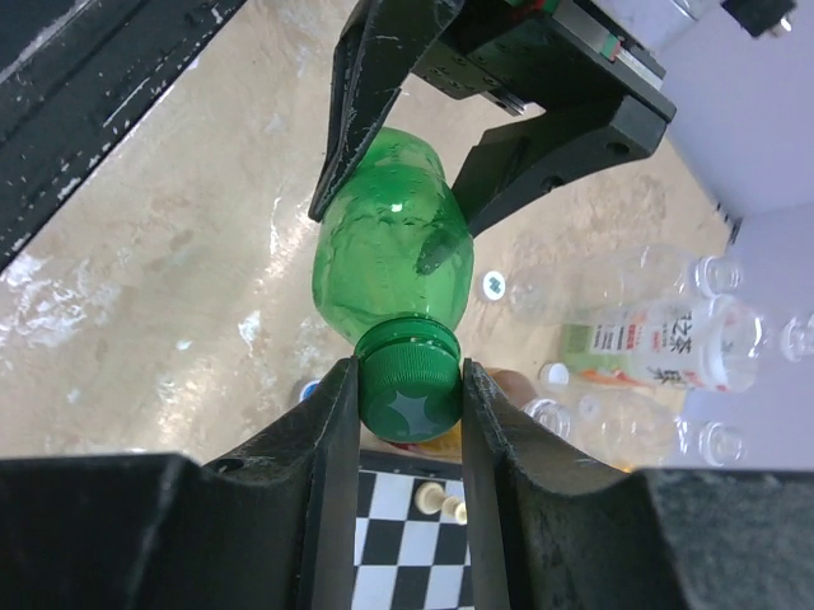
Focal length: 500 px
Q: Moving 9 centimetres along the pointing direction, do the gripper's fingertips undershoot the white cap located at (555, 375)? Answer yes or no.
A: Yes
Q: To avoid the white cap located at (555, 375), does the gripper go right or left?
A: left
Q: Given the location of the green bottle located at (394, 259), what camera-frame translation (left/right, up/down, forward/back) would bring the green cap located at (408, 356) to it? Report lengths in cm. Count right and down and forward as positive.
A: [-0.5, -2.8, 2.5]
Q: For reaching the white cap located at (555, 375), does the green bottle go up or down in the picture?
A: down
